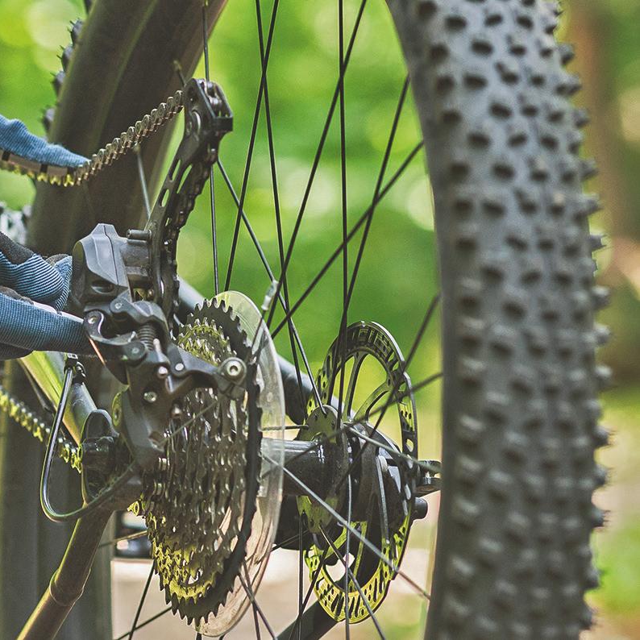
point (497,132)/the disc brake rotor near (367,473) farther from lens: The disc brake rotor near (367,473).
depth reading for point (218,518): 104.1 cm.
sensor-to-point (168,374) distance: 103.3 cm.
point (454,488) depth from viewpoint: 85.3 cm.
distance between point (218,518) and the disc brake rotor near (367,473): 8.4 cm.
